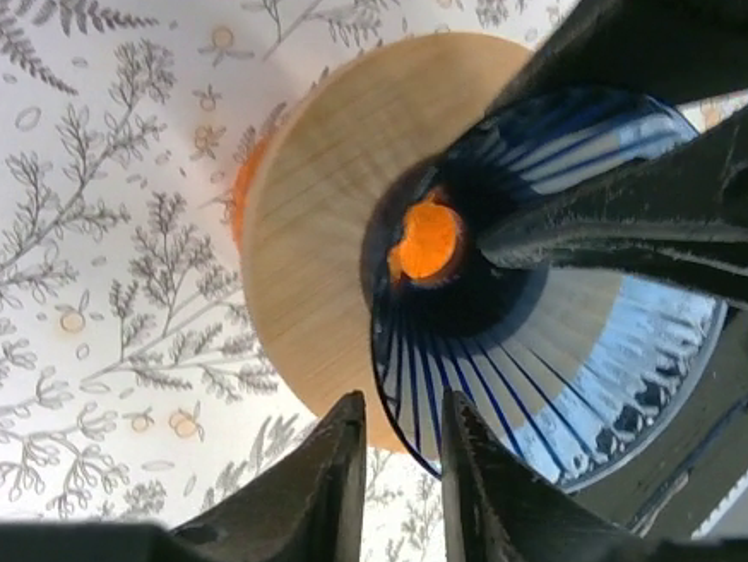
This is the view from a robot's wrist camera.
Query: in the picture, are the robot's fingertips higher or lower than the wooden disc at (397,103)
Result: lower
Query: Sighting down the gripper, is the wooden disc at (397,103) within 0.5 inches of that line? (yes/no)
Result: no
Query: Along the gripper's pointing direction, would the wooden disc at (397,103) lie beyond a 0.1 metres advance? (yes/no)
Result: no
